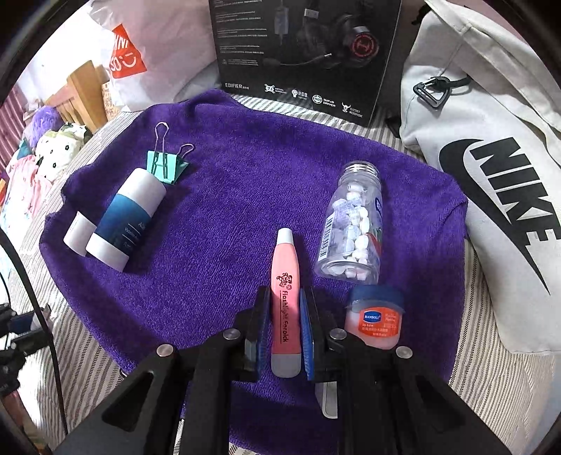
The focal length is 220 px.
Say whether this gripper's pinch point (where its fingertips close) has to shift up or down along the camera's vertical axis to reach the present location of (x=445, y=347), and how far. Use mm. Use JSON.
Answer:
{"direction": "down", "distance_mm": 25}

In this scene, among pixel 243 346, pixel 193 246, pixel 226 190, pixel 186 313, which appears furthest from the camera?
pixel 226 190

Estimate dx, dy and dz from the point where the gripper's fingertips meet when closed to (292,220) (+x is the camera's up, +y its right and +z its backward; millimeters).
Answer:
(49, 4, -22)

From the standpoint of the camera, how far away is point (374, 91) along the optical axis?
172 mm

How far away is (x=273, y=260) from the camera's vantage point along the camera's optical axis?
129 mm

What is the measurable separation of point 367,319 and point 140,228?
160mm

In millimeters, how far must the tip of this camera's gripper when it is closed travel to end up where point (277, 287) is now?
14

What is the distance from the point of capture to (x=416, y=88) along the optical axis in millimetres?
132

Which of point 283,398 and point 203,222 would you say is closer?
point 283,398

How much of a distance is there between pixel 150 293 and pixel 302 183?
5.52 inches

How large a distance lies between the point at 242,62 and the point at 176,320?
0.282m

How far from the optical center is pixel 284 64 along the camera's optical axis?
185 millimetres

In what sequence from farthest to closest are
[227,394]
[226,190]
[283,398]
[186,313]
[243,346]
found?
[226,190] → [186,313] → [283,398] → [243,346] → [227,394]

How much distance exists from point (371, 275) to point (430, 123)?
0.506 feet

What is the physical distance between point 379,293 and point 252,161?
0.143 meters

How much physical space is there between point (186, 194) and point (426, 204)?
0.632 ft

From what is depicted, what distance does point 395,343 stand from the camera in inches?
3.93

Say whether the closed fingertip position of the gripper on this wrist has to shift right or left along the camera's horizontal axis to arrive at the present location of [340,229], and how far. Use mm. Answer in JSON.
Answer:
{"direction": "right", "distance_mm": 31}

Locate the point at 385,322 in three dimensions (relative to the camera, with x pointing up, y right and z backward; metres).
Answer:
(-0.046, 0.054, -0.101)

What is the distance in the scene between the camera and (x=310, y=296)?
106mm

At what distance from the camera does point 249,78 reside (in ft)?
0.717

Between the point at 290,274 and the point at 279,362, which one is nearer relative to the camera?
the point at 279,362

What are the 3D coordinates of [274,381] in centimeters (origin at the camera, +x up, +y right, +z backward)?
(-8.3, -0.6, -10.5)

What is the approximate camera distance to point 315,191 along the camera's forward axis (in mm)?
161

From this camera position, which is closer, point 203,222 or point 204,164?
point 203,222

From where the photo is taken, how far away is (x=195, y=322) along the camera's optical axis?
119mm

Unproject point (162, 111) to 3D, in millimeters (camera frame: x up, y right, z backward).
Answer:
(141, -138, -181)
